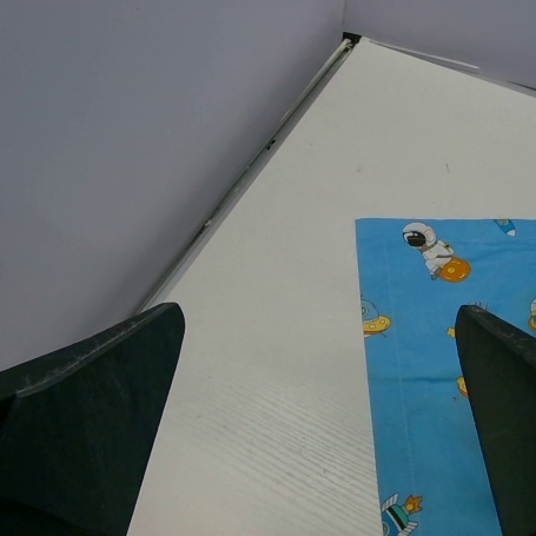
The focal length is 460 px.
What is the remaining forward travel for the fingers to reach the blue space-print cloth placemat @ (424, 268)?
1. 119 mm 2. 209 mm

2

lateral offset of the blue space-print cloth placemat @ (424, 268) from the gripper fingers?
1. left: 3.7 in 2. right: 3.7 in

2

